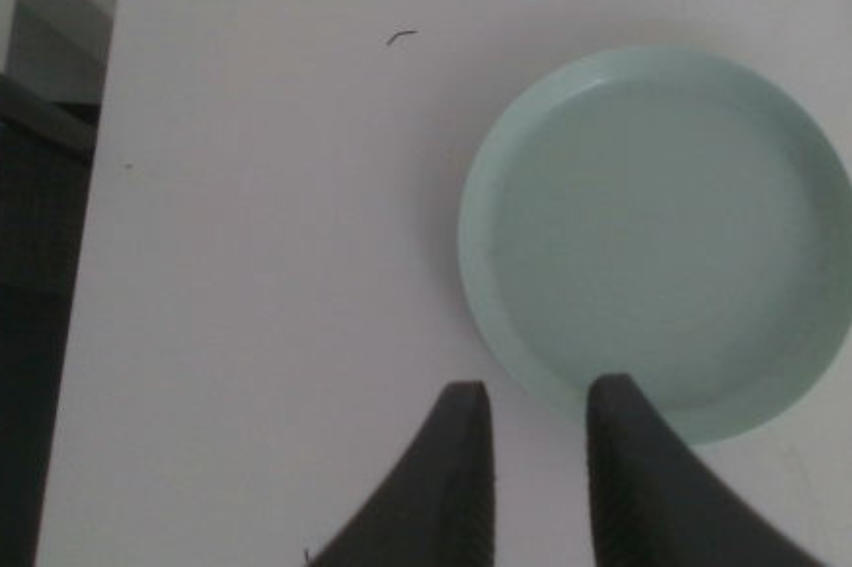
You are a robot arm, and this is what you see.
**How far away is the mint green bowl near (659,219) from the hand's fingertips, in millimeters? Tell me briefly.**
The gap is 312 mm.

